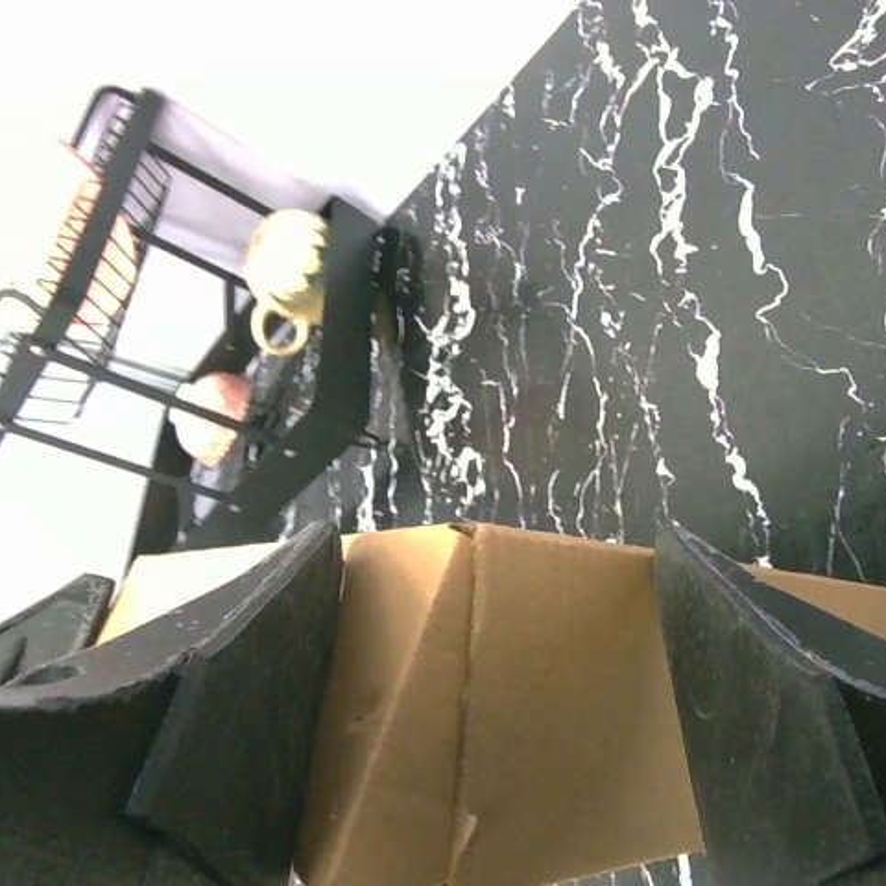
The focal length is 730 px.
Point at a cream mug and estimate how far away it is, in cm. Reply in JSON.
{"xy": [285, 257], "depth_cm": 65.0}
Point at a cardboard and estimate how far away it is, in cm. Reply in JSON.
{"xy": [497, 742], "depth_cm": 12.4}
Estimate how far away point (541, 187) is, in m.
0.494
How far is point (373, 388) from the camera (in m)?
0.618
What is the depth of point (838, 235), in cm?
29.8
